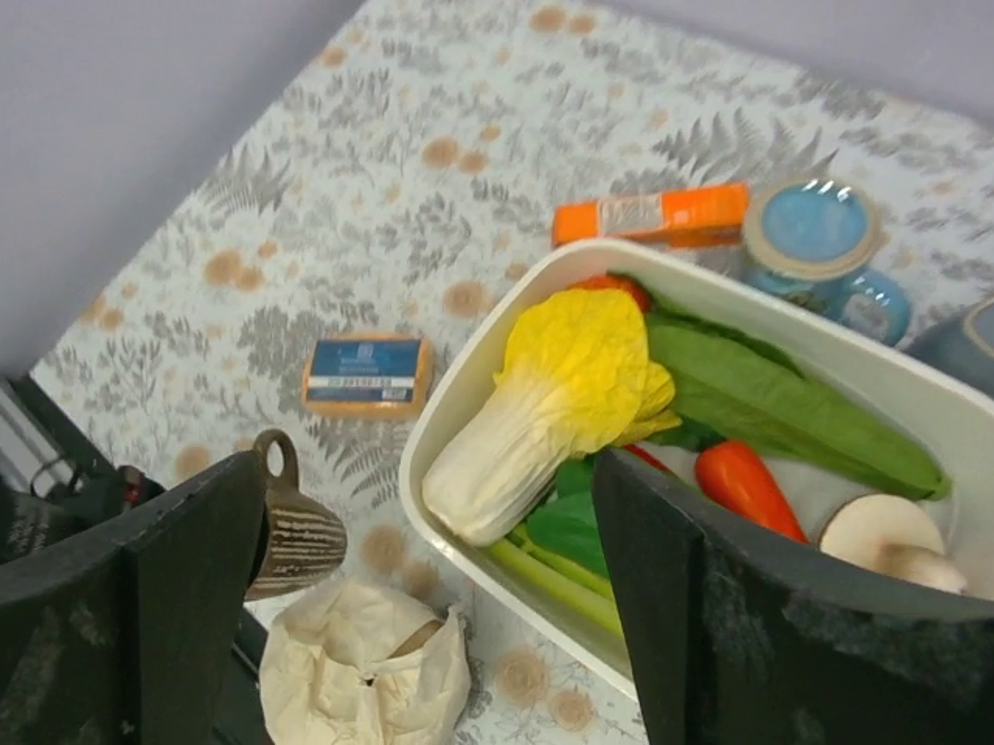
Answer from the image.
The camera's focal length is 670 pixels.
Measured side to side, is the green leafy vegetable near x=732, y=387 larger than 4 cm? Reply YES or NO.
YES
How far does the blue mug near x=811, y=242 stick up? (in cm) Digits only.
11.4
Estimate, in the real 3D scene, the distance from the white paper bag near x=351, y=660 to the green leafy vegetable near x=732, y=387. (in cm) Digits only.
31.6
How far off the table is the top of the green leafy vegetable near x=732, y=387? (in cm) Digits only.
7.3
